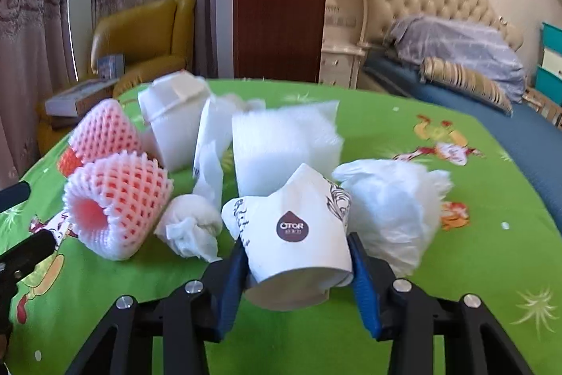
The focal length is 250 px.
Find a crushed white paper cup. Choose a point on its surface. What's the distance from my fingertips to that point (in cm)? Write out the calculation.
Where the fingertips would meet: at (300, 247), depth ≈ 12.9 cm
Crushed white paper cup: at (295, 236), depth ≈ 9.7 cm
Forward = object depth - fingertip depth = 9.7 - 12.9 = -3.2 cm
Right of the fingertips ≈ -0.2 cm
Down from the fingertips ≈ -1.4 cm
Total distance = √(forward² + right² + down²) = √((-3.2)² + (-0.2)² + (-1.4)²) = 3.5 cm
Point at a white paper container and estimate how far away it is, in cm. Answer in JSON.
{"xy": [172, 117], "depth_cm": 20.5}
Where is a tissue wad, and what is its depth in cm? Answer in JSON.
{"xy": [192, 224], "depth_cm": 14.6}
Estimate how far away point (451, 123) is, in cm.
37.9
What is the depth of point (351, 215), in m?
0.144
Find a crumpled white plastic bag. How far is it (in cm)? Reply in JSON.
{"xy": [394, 204], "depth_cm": 13.7}
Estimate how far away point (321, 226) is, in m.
0.104
